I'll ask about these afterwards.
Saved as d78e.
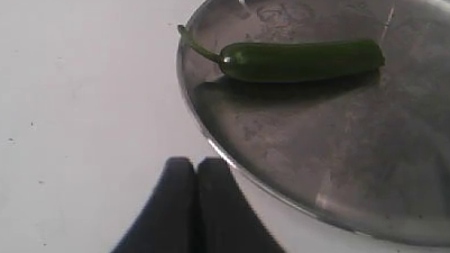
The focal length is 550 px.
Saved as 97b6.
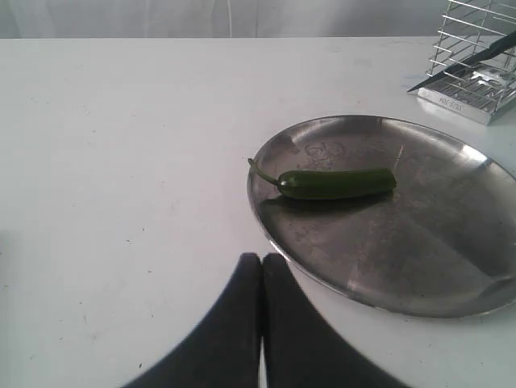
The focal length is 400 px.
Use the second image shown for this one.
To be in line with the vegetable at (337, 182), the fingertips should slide 72 mm to the right.
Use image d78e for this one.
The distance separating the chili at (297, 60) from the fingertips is 248 mm.
